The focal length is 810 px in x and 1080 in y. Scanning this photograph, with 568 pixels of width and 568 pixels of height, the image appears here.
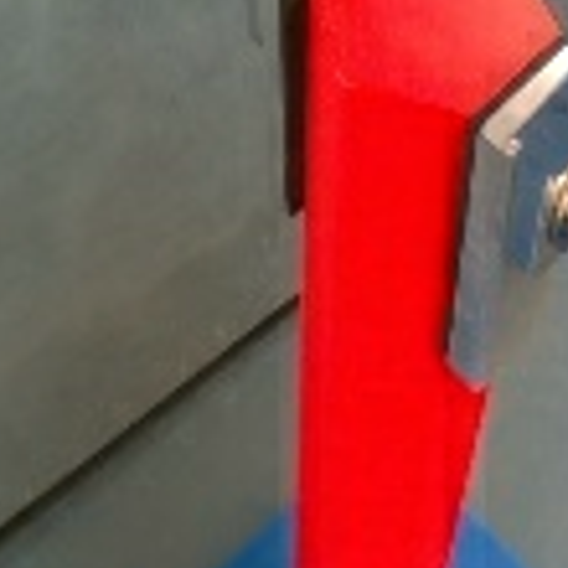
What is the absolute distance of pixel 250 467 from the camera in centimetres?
34.2

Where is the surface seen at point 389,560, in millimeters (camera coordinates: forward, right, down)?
(170, 23, 45)

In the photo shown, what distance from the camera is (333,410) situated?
15.4cm

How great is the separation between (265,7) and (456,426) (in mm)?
66

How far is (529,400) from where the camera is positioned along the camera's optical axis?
36.1 cm

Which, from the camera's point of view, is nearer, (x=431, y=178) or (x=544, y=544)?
(x=431, y=178)

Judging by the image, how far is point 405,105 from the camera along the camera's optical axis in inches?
4.69

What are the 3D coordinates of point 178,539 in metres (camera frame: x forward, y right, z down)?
(0.322, -0.042, 0.077)

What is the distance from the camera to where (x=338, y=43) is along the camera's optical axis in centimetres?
12.5

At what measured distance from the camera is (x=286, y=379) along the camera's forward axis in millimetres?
371

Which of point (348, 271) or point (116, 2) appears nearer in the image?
point (348, 271)

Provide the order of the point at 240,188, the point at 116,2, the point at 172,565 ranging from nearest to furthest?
the point at 172,565, the point at 116,2, the point at 240,188

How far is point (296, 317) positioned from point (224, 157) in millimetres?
66

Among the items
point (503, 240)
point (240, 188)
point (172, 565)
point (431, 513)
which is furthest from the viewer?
point (240, 188)

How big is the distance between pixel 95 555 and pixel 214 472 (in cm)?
5.4

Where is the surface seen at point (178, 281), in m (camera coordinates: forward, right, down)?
(0.369, -0.047, 0.000)

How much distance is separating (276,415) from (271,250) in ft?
0.222

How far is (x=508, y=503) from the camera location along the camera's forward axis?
1.076ft

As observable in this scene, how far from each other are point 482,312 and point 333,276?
1.06 inches

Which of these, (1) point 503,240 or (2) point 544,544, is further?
(2) point 544,544

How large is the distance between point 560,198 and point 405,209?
25 mm

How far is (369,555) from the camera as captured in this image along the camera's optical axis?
17.2cm

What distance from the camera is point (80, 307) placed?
34.4cm
